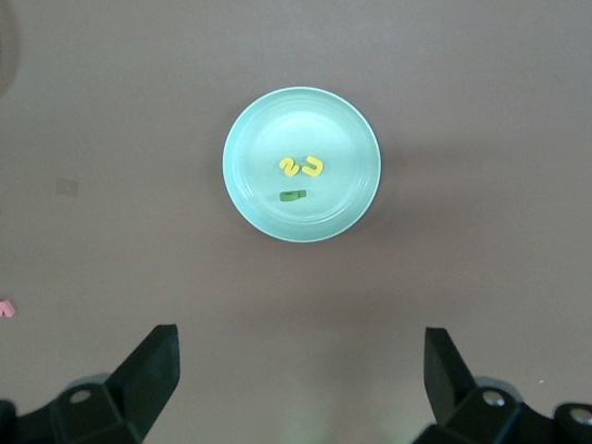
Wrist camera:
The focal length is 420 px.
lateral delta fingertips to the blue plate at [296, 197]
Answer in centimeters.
left by 3.5 centimeters
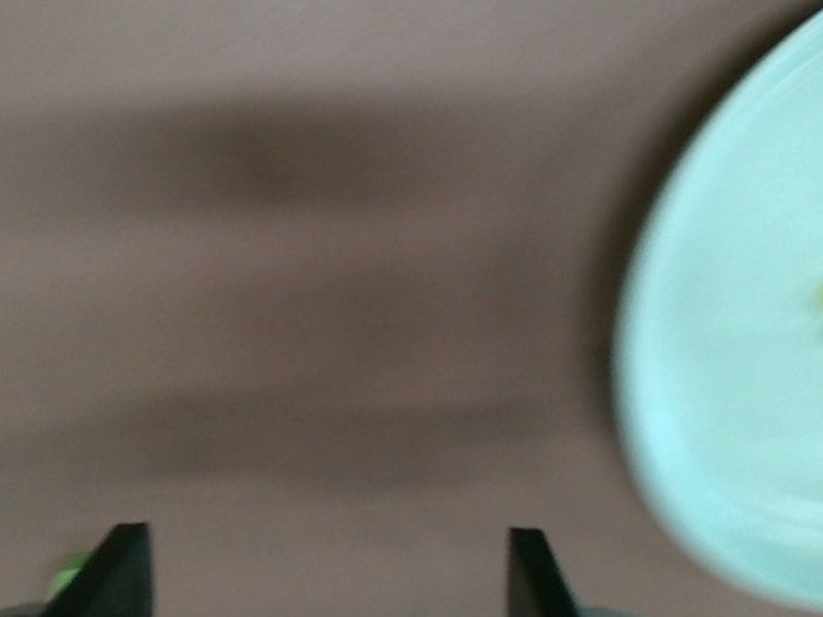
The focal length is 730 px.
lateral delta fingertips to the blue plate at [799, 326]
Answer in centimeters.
right by 13.8 centimeters
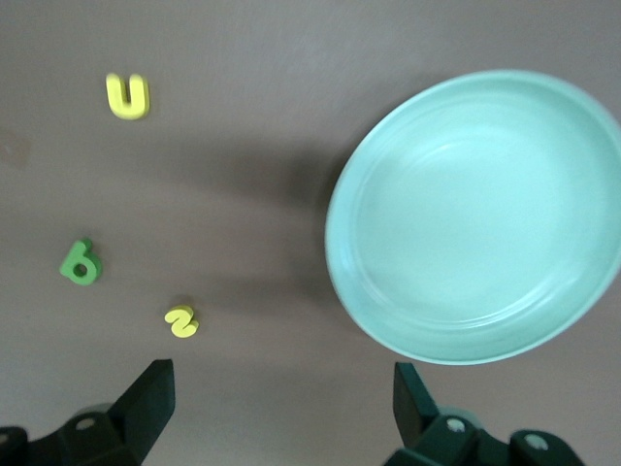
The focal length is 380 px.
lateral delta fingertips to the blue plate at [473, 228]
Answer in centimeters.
right by 12.4 centimeters
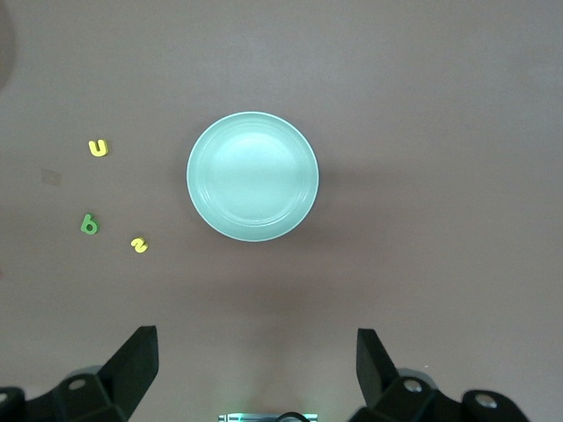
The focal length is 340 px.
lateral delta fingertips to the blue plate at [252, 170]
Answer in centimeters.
left by 3.3 centimeters
